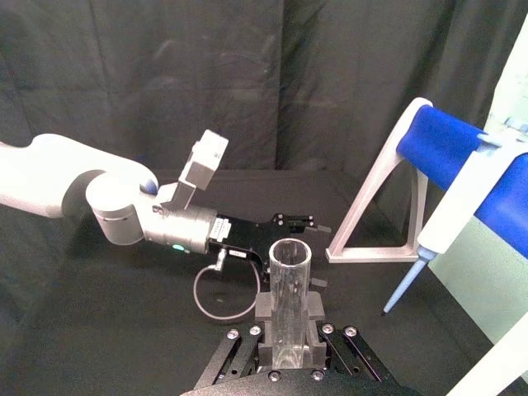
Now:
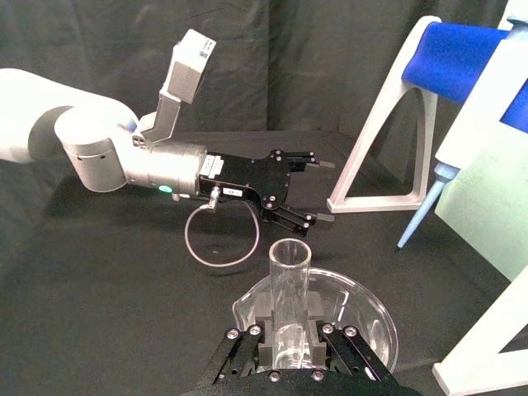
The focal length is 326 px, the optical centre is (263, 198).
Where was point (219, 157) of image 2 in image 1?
[227, 220]
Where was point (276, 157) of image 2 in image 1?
[278, 221]
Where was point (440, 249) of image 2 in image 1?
[429, 305]
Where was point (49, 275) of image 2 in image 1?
[71, 318]
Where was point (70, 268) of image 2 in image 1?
[90, 311]
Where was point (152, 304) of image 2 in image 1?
[161, 352]
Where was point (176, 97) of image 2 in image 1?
[193, 184]
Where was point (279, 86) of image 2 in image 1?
[287, 129]
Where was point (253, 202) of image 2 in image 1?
[256, 263]
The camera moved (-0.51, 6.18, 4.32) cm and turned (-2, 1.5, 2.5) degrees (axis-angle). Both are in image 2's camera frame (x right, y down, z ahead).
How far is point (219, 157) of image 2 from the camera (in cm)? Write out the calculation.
Match in image 1: (227, 220)
Lens distortion: small
Without the rotation = (227, 220) rotated by (2, -1.5, -2.5) degrees = (219, 210)
Disparity in y = 210 - 157 = 53 px
Pixels from centre = 210 - 198 = 12 px
Depth = (focal length · move down - pixels from centre · move ahead) / disparity = (326 · 6.18 - 12 · 4.32) / 53 = (2014.68 - 51.84) / 53 = 1962.84 / 53 = 37.0 cm
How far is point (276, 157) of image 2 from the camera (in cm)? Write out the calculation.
Match in image 1: (278, 221)
Lens distortion: small
Without the rotation = (278, 221) rotated by (2, -1.5, -2.5) degrees = (270, 209)
Disparity in y = 209 - 157 = 52 px
Pixels from centre = 209 - 198 = 11 px
Depth = (focal length · move down - pixels from centre · move ahead) / disparity = (326 · 6.18 - 11 · 4.32) / 52 = (2014.68 - 47.52) / 52 = 1967.16 / 52 = 37.8 cm
